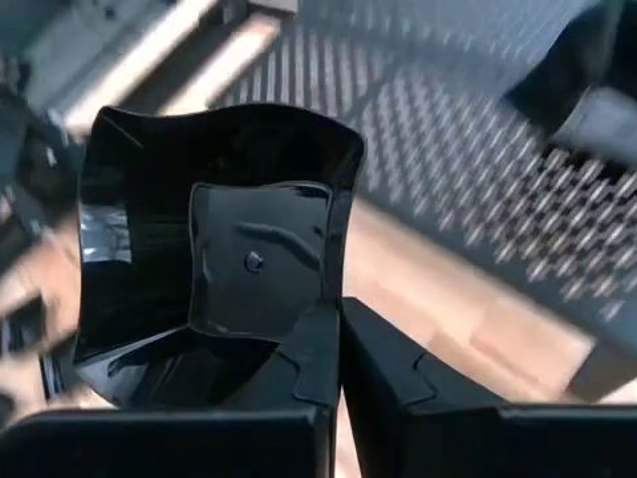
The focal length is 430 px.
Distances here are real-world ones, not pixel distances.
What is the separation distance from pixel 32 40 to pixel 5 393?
341.7 centimetres

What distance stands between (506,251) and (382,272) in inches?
6.70

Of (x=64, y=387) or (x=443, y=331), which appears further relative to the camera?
(x=64, y=387)

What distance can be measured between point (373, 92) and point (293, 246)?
234 mm

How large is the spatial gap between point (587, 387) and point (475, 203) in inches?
6.39

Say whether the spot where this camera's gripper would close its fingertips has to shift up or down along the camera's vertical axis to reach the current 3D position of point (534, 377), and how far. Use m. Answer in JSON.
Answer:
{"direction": "down", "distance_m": 0.076}

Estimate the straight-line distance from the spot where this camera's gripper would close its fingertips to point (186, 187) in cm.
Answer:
6.8

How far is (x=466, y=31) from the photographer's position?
334mm

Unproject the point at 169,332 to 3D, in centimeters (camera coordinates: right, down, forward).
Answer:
(-4.9, 3.1, 14.0)

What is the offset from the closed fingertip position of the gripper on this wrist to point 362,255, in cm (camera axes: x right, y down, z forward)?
(3.3, -0.4, 27.2)

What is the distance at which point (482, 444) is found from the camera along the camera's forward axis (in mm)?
39

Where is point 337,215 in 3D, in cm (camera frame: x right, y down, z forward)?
(0.6, -0.7, 12.7)

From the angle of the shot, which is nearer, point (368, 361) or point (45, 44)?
point (368, 361)

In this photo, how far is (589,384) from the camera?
0.284 metres

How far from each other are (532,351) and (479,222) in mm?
143

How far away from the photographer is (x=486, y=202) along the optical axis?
0.217 m

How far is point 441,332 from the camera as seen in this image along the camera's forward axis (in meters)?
0.329

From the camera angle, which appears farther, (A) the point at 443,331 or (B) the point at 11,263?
(B) the point at 11,263

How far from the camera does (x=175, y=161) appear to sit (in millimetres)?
136

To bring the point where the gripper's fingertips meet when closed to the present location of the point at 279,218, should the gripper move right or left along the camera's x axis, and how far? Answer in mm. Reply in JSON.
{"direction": "left", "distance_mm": 19}

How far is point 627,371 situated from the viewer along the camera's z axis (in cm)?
18.3

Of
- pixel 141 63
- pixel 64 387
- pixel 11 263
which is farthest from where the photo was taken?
pixel 141 63

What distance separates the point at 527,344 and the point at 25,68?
1.474ft

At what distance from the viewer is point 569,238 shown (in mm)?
196

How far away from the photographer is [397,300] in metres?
0.352

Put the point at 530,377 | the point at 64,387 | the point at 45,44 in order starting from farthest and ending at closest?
the point at 45,44 → the point at 64,387 → the point at 530,377

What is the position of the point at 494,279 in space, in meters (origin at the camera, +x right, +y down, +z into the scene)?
(0.081, 0.019, 0.201)
